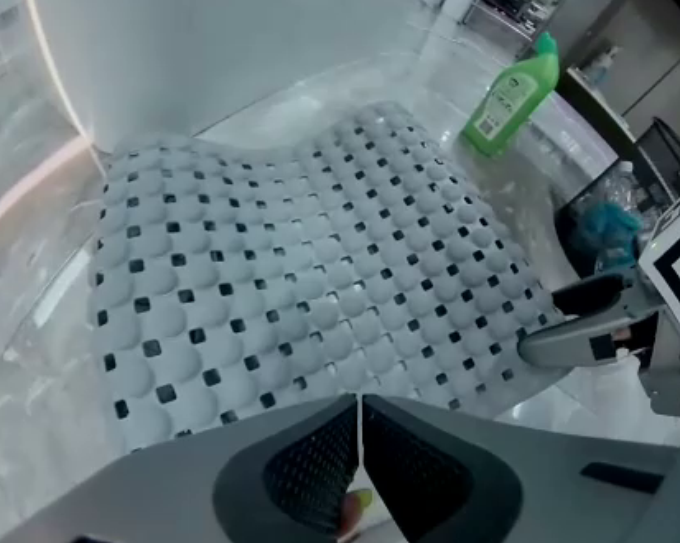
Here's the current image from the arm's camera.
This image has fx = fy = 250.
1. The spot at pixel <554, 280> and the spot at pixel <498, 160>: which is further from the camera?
The spot at pixel <498, 160>.
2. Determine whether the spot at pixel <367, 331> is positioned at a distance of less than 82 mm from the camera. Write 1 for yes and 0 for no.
0
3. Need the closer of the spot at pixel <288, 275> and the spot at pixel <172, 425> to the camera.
The spot at pixel <172, 425>.
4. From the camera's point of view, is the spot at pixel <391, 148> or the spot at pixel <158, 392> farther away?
The spot at pixel <391, 148>.
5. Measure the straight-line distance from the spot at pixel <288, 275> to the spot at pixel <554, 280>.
About 391 mm.
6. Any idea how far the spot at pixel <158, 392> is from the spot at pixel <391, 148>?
About 287 mm.
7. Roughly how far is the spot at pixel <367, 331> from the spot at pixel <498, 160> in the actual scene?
About 453 mm.
